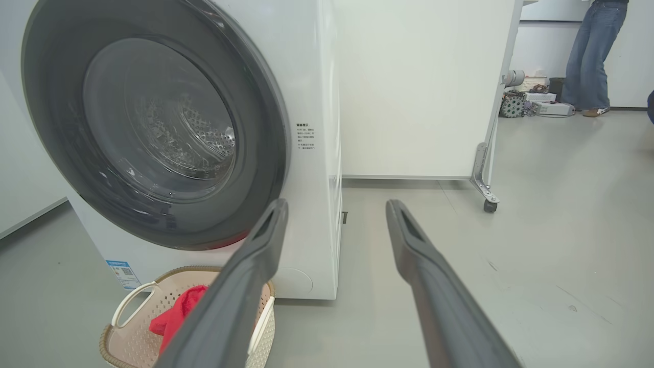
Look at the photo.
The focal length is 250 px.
Give the depth of the surface at (381,164) relative to the camera. Report lengths in cm.
Answer: Approx. 110.5 cm.
What is the distance between the camera and the surface at (596,45) (cm)?
Answer: Approx. 208.2 cm.
quick q: the surface at (134,13) farther from cam than the surface at (383,87)? (yes/no)
Answer: No.
Out of the surface at (591,130) and the surface at (115,239), which is closer in?
Answer: The surface at (115,239).
